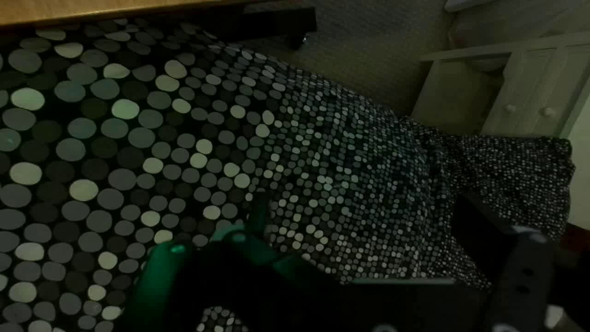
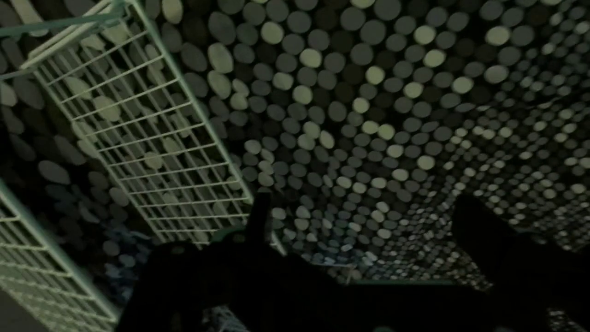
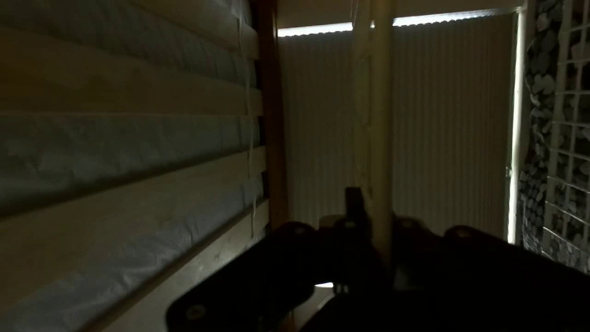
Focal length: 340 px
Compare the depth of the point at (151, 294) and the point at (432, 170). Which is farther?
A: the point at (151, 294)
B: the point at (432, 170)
B
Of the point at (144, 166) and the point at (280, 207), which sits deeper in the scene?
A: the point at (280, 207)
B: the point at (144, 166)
A
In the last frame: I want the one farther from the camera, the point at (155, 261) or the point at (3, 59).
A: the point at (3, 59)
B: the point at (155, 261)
B
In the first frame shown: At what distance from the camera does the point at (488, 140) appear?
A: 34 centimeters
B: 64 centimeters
B
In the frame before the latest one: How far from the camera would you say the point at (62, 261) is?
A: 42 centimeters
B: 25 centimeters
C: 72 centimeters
B
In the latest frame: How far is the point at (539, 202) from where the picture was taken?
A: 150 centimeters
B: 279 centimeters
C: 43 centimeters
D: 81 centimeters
D
